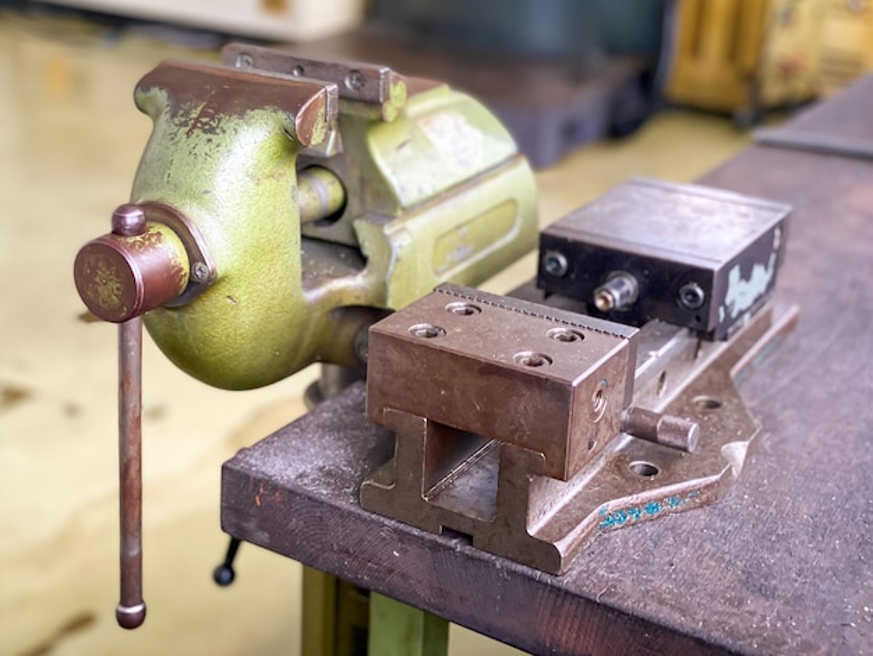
how long is the machined metal block near (504, 371) actually, not in the image
(Unit: cm) 14.4 cm end to end.
Judging from the image, how far is the machined metal block near (504, 371) from the bench vise near (292, 225), in cm? ~19.4 cm
If I'm looking through this camera, how far away is the bench vise near (292, 225), in cm? About 108.0 cm from the camera.
